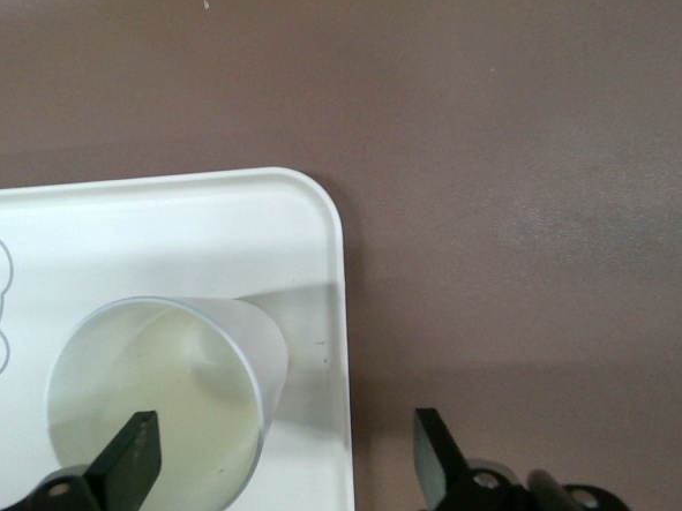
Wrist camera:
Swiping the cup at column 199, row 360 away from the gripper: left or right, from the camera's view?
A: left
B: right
A: left
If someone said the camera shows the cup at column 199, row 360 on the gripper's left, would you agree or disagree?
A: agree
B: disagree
A: agree
